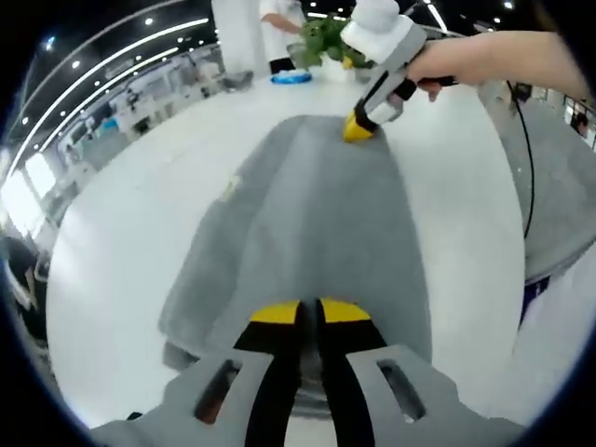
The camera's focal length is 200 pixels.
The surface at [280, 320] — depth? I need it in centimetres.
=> 8.4 centimetres from the camera.
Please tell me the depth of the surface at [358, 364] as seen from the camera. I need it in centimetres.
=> Roughly 5.1 centimetres.
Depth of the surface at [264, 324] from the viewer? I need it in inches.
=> Estimated at 3.1 inches.
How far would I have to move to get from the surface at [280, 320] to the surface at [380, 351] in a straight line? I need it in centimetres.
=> Straight line: 4.8 centimetres.
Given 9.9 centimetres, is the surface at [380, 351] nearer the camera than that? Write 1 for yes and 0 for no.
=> 1
